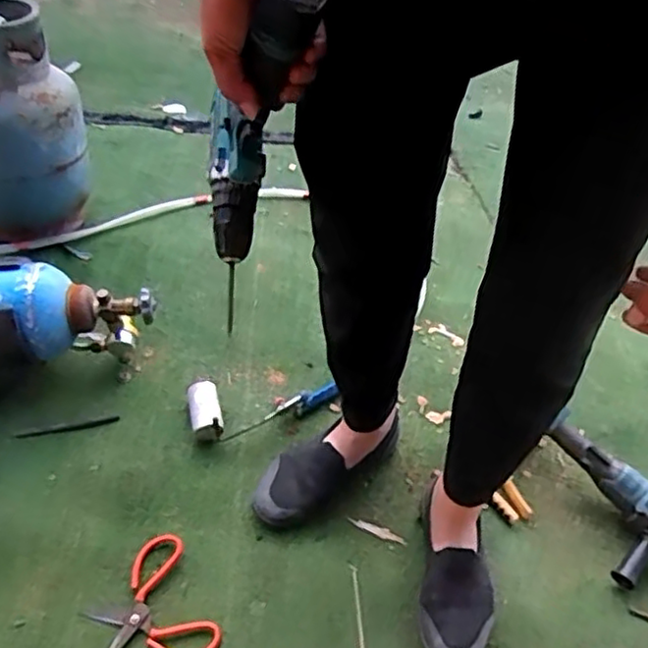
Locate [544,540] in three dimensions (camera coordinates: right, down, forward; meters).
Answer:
(0.346, 0.342, 1.069)

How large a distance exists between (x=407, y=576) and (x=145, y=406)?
50.7 cm

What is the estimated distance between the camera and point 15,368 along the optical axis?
43.12 inches

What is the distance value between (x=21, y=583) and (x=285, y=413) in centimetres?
48.3

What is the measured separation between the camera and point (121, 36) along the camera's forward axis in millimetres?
1886

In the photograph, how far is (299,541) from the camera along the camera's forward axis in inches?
39.83

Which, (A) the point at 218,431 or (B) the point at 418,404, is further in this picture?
(B) the point at 418,404

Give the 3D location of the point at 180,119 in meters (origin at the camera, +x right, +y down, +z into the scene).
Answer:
(-0.372, -0.527, 1.701)

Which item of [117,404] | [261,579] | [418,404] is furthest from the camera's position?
[418,404]

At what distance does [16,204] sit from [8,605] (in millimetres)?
707

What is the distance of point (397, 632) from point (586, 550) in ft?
1.109

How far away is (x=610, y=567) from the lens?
1.054 meters

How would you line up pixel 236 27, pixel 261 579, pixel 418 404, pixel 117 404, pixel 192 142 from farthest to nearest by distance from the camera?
pixel 192 142 > pixel 418 404 > pixel 117 404 > pixel 261 579 > pixel 236 27

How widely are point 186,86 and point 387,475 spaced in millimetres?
1204

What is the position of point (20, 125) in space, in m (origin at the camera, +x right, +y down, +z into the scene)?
(-0.526, -0.344, 1.120)

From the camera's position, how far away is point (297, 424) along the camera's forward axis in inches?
44.94

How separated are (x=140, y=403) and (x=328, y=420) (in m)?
0.325

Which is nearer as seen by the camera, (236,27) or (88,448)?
(236,27)

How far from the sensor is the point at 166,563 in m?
0.950

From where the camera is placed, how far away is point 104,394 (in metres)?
1.115

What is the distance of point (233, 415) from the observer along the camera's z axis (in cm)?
112.7

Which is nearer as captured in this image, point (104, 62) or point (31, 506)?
point (31, 506)

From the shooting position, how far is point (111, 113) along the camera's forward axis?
1.652m
